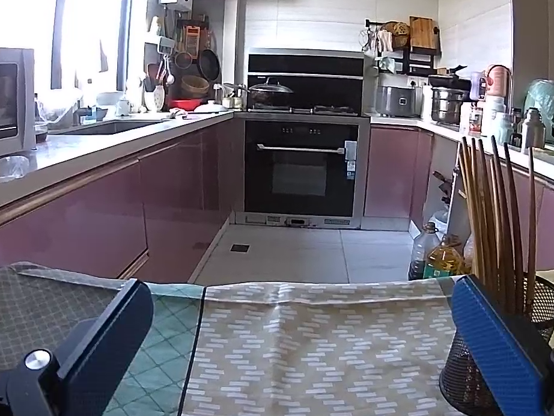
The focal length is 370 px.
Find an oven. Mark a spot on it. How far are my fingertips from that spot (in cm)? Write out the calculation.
Where the fingertips would meet: pixel (300, 271), depth ≈ 13.1 cm
Oven: pixel (303, 163), depth ≈ 247.7 cm
Forward = object depth − fingertip depth = 247.7 − 13.1 = 234.6 cm
Right of the fingertips ≈ 2.0 cm
Down from the fingertips ≈ -10.9 cm
Distance = √(forward² + right² + down²) = √(234.6² + 2.0² + (-10.9)²) = 234.9 cm
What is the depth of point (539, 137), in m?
1.247
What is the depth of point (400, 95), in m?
2.524
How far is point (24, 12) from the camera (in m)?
1.123
